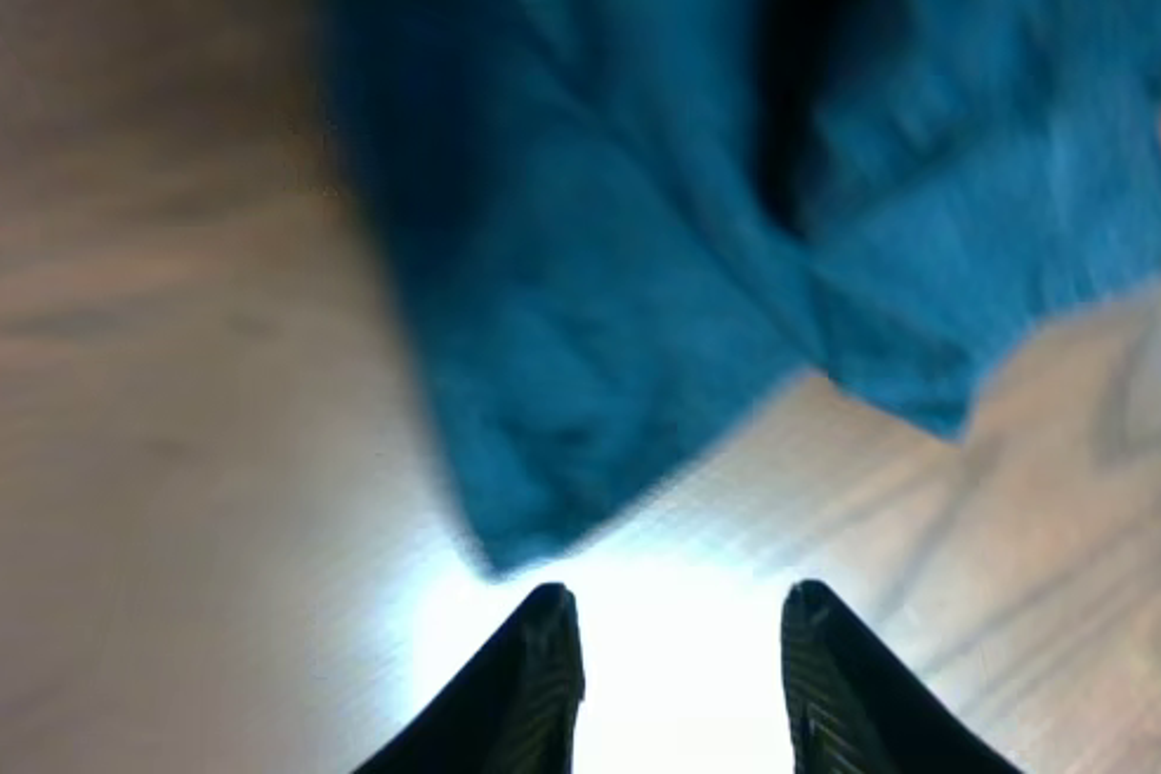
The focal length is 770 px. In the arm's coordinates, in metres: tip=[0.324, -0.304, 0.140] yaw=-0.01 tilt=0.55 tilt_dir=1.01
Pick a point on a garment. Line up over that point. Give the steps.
Garment: at (749, 152)
Where the gripper would land: (533, 461)
Gap right in the picture ≈ 0.069 m
Gap up in the picture ≈ 0.100 m
Picture right, in the arm's axes = (cos(yaw), sin(yaw)) = (cos(-0.01), sin(-0.01)) = (1.000, -0.010)
Picture up, in the arm's axes = (-sin(yaw), cos(yaw)) = (0.010, 1.000)
Move = gap right · picture right + gap up · picture up = 0.069 · (1.000, -0.010) + 0.100 · (0.010, 1.000) = (0.070, 0.099) m
Goal = tip + move = (0.324, -0.304) + (0.070, 0.099) = (0.394, -0.205) m
Distance to move = √(0.070² + 0.099²) = 0.121 m
Lined up before the move (within 0.02 m)? 0.121 ≥ 0.02, so no
